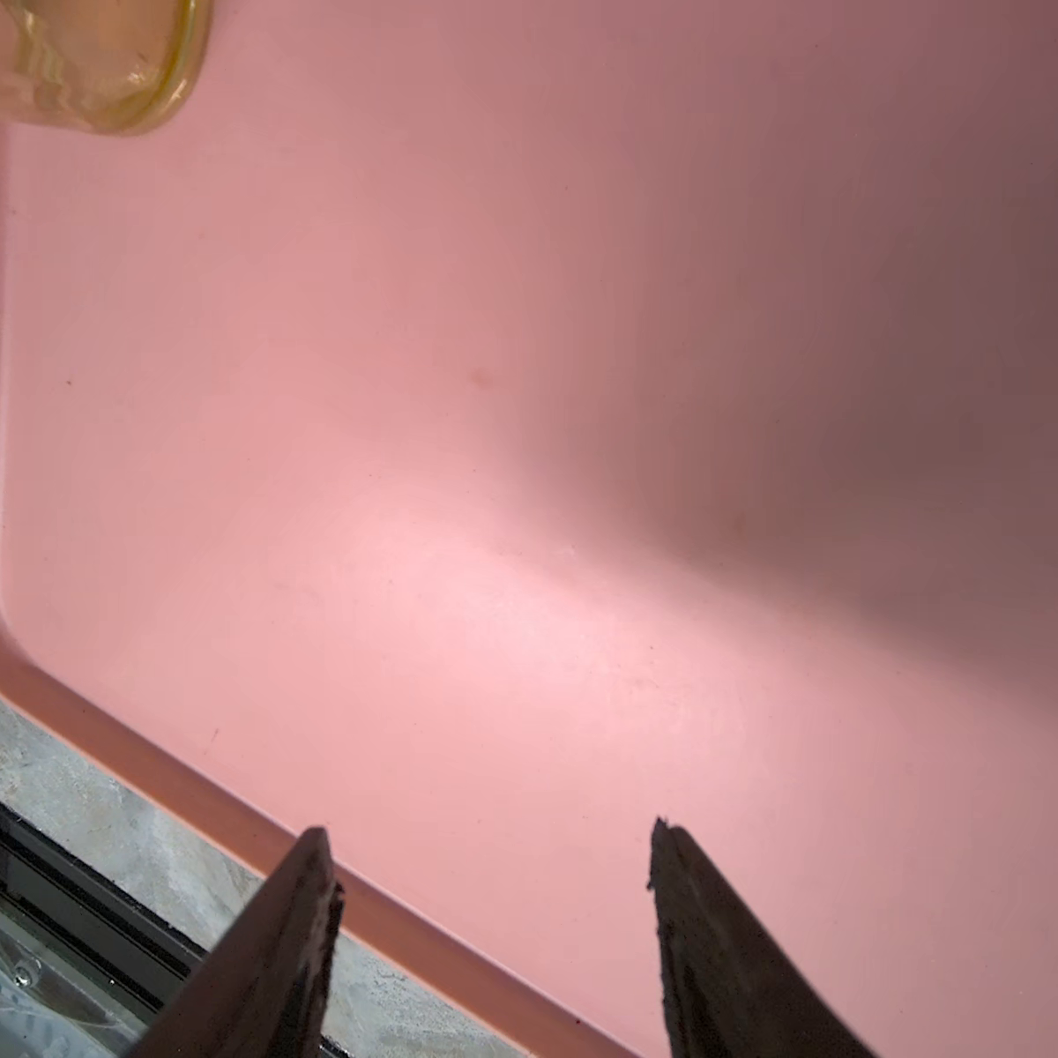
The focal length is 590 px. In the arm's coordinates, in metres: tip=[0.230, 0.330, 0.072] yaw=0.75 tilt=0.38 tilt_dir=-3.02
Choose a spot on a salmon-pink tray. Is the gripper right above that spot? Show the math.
Salmon-pink tray: pixel (444, 458)
Spot straight below the gripper: (558, 671)
Error right in the image ~ -0.031 m
Error up in the image ~ 0.051 m
Image right, in the arm's axes = (cos(yaw), sin(yaw)) = (cos(0.75), sin(0.75)) = (0.732, 0.682)
Image up, in the arm's axes = (-sin(yaw), cos(yaw)) = (-0.682, 0.732)
Move = error right * image right + error up * image up = -0.031 * (0.732, 0.682) + 0.051 * (-0.682, 0.732) = (-0.057, 0.016) m
New position = tip + move = (0.230, 0.330) + (-0.057, 0.016) = (0.173, 0.346) m
Length of the move = sqrt((-0.057)**2 + 0.016**2) = 0.059 m
Lined up (within 0.02 m)? 0.059 >= 0.02, so no
